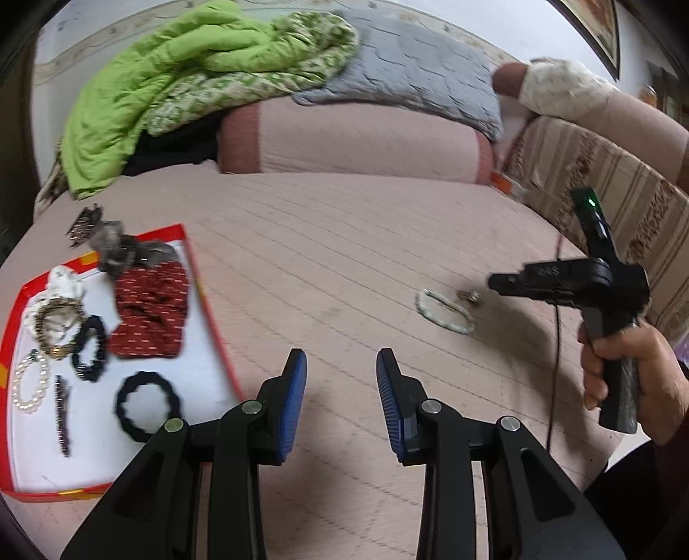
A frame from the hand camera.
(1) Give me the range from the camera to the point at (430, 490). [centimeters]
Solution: Approximately 4.7 cm.
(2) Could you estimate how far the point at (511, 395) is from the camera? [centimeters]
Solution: Approximately 18.4 cm.
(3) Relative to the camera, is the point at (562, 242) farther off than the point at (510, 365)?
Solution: Yes.
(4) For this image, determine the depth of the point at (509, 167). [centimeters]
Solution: Approximately 68.3 cm.
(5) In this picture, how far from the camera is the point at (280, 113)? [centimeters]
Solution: Approximately 49.8 cm.
